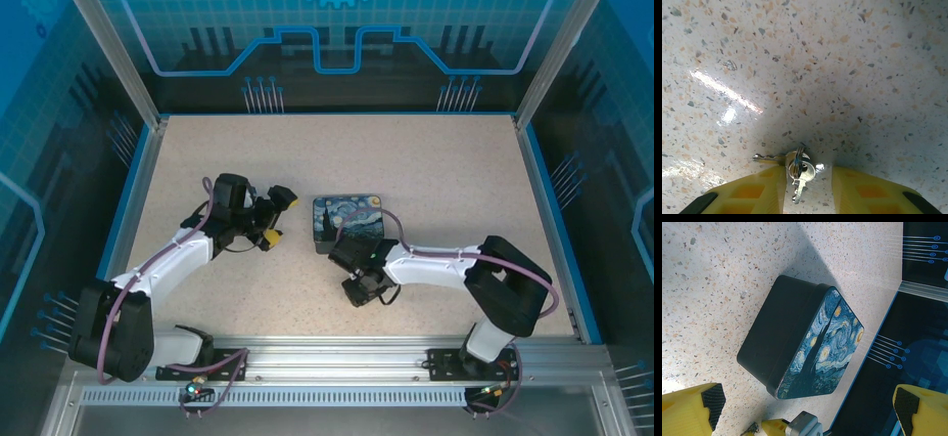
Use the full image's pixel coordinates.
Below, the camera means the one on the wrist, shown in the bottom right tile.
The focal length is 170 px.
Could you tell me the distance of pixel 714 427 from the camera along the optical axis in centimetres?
8.7

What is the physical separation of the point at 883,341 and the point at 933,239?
414mm

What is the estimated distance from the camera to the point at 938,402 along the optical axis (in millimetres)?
68

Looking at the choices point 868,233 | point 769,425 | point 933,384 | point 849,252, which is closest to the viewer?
point 769,425

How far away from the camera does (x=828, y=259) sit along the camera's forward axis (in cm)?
27.8

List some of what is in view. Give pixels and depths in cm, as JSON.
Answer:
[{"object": "swirly blue-and-yellow lid", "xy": [809, 343], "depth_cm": 17.9}]

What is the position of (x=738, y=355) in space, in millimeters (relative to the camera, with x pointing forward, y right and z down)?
(205, -79, 32)

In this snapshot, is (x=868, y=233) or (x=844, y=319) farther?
(x=868, y=233)

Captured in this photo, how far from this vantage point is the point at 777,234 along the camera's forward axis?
7.46 inches

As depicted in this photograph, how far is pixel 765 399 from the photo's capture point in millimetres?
285

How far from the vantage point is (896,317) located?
78.2 cm

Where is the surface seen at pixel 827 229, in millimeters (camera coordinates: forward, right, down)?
(250, 32, -144)

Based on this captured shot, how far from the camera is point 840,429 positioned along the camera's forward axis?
74.1 cm

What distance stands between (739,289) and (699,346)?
0.068 metres

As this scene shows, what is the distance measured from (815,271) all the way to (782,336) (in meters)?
0.133

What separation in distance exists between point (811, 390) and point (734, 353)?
4.20 inches

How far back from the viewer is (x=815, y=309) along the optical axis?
6.62 inches

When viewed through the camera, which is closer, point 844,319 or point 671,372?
point 671,372
